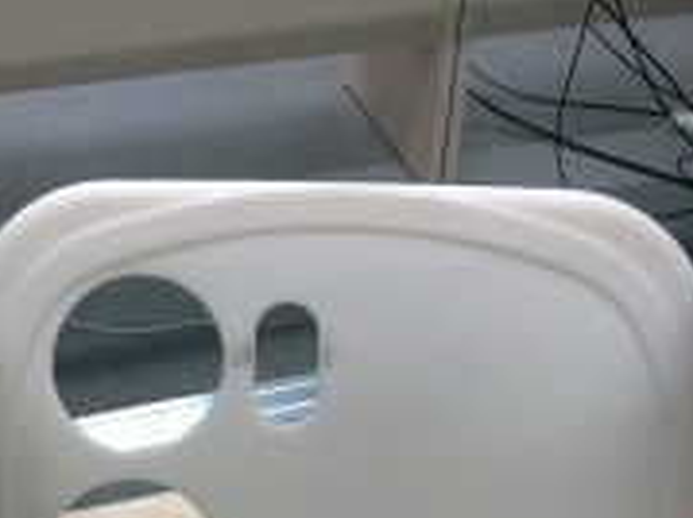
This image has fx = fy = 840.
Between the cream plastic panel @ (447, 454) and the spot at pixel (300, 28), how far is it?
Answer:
~56.5 inches.
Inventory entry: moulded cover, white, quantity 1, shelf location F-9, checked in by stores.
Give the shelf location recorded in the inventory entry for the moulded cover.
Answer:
Shelf F-9
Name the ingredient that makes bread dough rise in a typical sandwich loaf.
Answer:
Yeast
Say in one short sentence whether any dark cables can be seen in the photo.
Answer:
Yes, there are dark cables at the upper right.
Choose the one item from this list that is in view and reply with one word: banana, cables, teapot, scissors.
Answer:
Cables
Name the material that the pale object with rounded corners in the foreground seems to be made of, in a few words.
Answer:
Smooth, hard plastic
